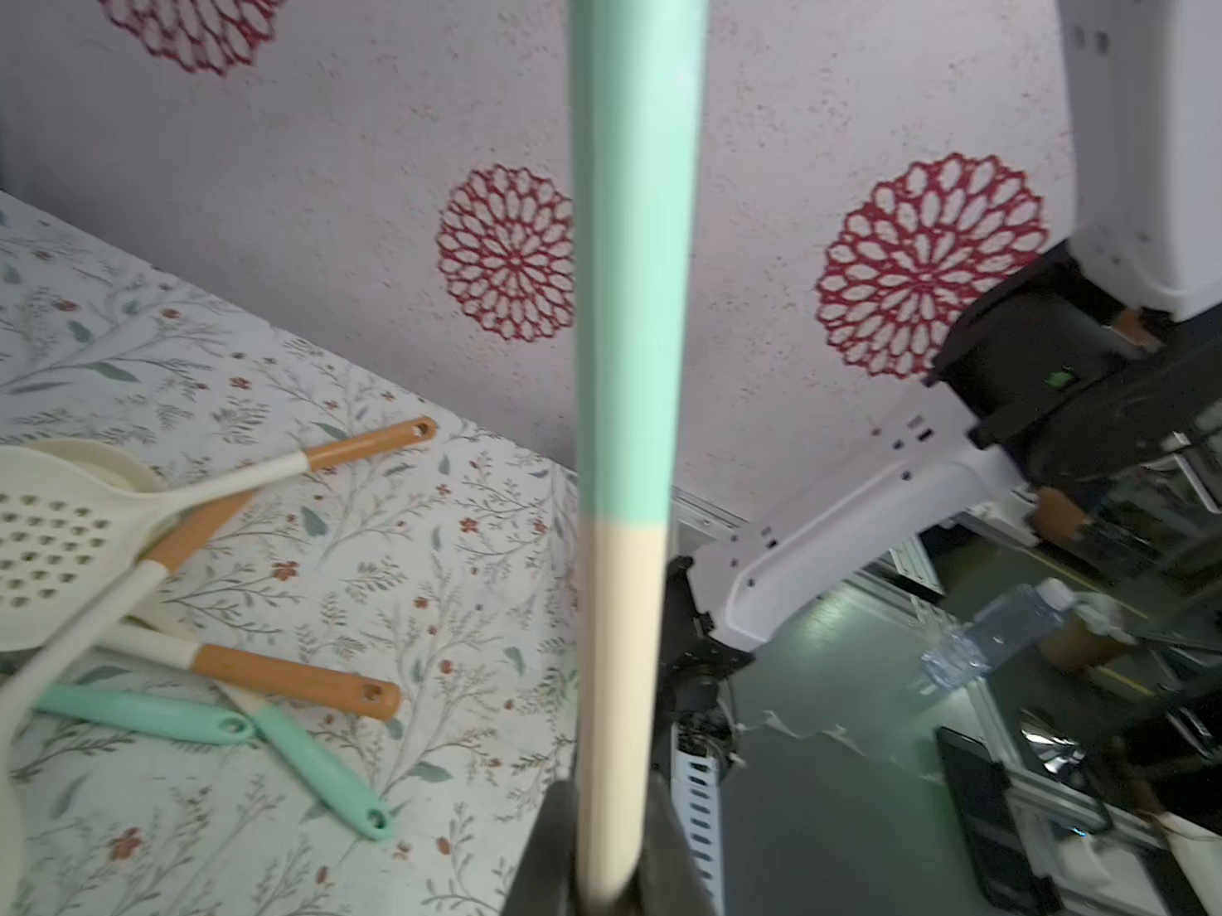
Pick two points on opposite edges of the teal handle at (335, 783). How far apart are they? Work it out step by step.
Real size ≈ 11.3 cm
Endpoints: (260, 708), (389, 837)
Size in the image = √((389 - 260)² + (837 - 708)²) = 182 px
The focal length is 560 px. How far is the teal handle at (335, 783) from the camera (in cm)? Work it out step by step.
Depth = focal length × real size / size in the image = 560 × 11.3 / 182 = 34.8 cm
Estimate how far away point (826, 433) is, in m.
0.679
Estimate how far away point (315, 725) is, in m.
0.371
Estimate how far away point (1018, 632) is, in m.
0.654
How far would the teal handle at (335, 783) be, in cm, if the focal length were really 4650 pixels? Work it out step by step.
Depth = focal length × real size / size in the image = 4650 × 11.3 / 182 = 288.7 cm
